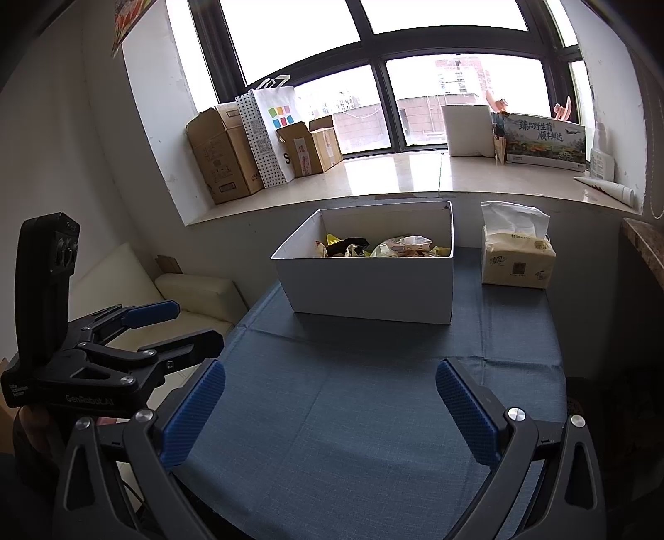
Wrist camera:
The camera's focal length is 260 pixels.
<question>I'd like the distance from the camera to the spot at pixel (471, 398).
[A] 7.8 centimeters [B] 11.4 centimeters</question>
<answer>A</answer>
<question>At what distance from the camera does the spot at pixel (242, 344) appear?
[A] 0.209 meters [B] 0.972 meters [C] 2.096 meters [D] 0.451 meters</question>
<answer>D</answer>
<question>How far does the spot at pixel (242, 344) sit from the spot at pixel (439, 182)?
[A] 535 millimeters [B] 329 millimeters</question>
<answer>A</answer>
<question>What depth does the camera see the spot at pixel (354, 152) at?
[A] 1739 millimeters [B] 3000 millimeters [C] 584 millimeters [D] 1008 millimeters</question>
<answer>D</answer>
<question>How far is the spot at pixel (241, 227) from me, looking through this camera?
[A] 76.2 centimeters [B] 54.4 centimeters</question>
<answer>A</answer>
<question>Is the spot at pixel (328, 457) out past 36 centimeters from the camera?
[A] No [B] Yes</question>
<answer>A</answer>
